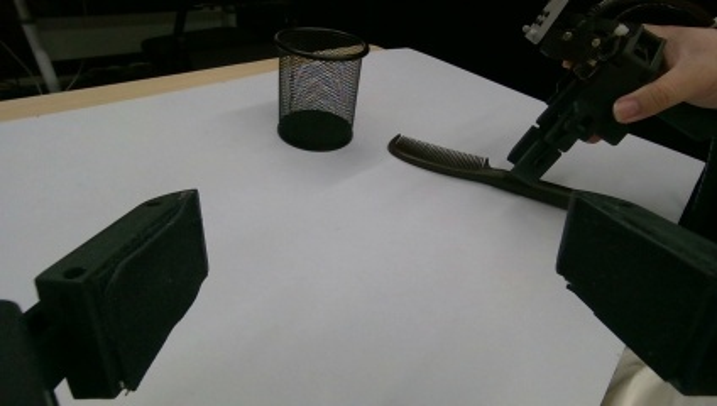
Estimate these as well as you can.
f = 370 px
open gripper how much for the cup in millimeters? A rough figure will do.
75 millimetres
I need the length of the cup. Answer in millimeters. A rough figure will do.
125 millimetres
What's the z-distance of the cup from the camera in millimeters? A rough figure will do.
348 millimetres
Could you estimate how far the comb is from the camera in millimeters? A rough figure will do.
384 millimetres
